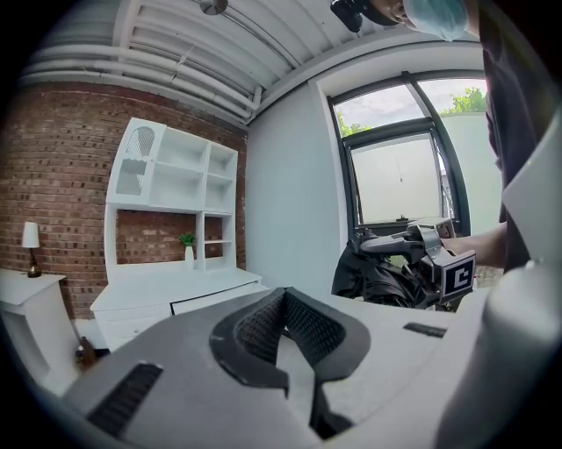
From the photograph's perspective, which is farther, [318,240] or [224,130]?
[224,130]

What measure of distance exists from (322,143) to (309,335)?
1271 millimetres

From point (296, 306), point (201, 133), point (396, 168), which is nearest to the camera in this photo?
point (296, 306)

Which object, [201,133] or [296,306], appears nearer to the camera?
[296,306]

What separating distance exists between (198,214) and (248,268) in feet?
2.999

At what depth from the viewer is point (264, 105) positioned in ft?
4.808

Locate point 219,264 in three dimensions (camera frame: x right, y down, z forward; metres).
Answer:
(-0.648, 0.417, 1.252)

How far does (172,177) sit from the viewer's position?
1007 millimetres

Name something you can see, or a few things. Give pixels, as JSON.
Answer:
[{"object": "umbrella", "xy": [383, 275]}]

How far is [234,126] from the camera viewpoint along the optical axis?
1.618 meters

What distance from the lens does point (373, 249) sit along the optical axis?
0.701 ft

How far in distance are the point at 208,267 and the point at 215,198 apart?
28.49 inches

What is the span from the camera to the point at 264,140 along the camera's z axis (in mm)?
1527

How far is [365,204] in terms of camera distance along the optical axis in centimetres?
115.8

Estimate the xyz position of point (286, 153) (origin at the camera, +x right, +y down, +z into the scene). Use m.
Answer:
(0.045, -0.741, 1.283)

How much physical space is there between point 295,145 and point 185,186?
3.814 feet

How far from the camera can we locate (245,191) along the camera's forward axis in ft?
5.667

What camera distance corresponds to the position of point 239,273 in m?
1.055
